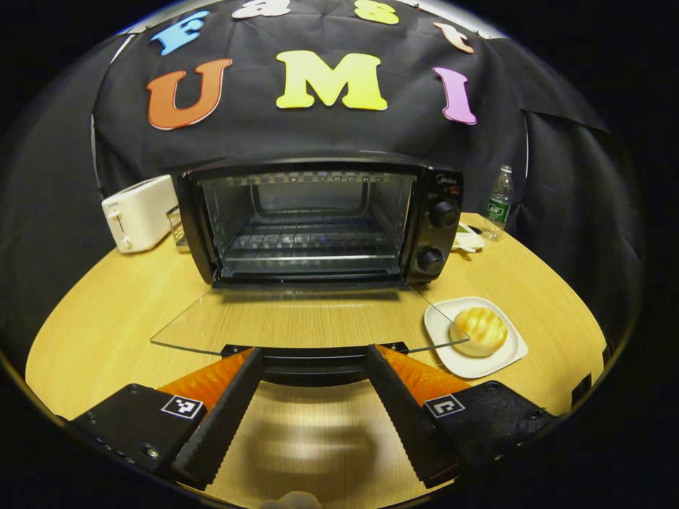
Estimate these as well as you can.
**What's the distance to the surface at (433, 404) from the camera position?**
2.6 inches

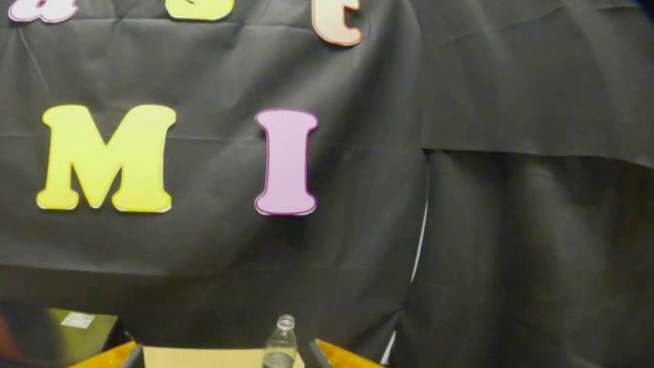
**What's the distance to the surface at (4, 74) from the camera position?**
18.9 inches

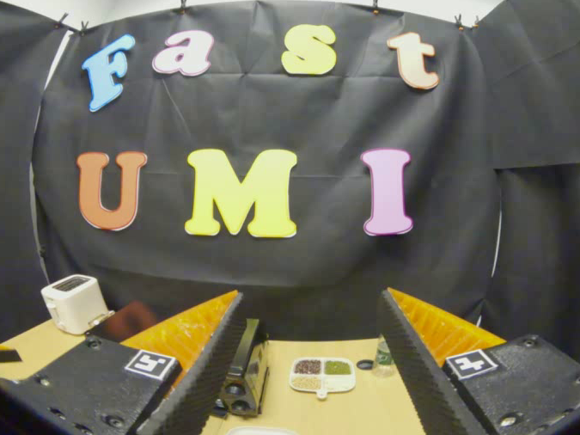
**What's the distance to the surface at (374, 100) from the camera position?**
31.8 inches

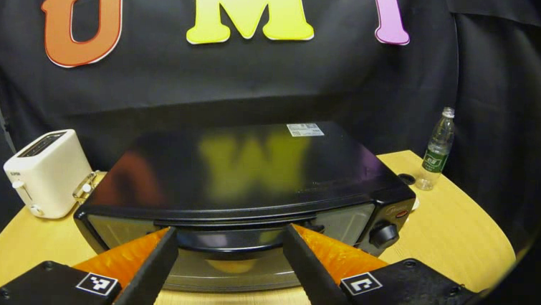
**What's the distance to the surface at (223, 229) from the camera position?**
6.3 inches

